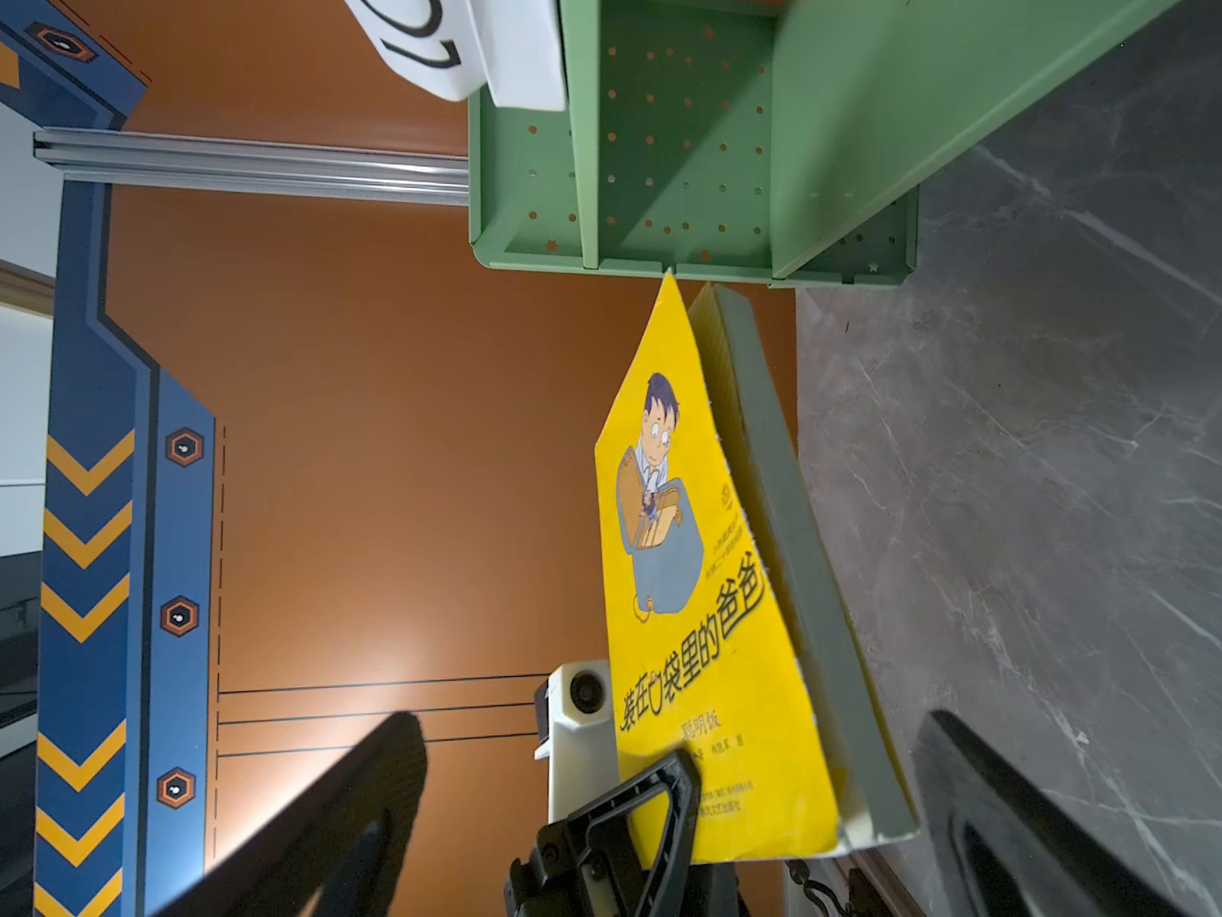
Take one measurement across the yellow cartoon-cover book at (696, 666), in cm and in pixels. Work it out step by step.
True size ≈ 20.6 cm
Endpoints: (624, 380), (746, 859)
Size in pixels = sqrt((746 - 624)^2 + (859 - 380)^2) = 494 px
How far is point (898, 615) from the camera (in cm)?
45.4
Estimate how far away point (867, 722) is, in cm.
15.1
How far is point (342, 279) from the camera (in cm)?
68.7
